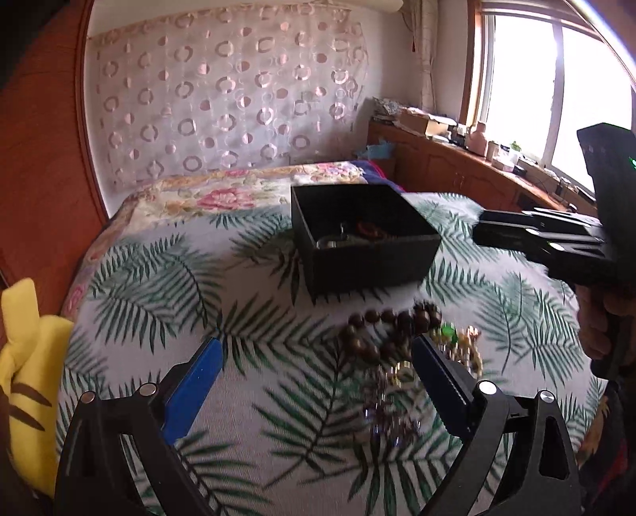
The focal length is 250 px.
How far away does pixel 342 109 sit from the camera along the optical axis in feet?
5.933

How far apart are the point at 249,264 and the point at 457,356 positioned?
0.222 meters

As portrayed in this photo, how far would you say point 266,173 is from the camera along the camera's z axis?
4.188ft

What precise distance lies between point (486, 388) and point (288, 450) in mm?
124

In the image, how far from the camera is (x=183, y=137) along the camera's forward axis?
152.6 centimetres

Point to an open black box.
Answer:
[364, 242]

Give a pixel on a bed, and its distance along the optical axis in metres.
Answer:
(130,286), 0.219 metres

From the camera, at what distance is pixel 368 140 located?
2.067 meters

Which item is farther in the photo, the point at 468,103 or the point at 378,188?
the point at 468,103

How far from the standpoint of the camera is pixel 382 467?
115 mm

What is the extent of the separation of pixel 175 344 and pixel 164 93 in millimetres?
2050

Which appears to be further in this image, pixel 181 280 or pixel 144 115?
pixel 144 115

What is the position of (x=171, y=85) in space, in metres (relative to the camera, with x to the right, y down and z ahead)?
(-1.111, -1.410, 1.199)

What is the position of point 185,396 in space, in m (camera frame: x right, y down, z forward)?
(-0.047, 0.045, 0.069)

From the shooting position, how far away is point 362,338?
0.190 m

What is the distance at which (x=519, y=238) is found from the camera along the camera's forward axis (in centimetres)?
12.5

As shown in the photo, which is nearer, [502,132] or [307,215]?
[307,215]

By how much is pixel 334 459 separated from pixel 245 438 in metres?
0.059

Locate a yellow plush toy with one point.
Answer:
(23, 357)

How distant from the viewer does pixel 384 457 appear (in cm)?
12.1
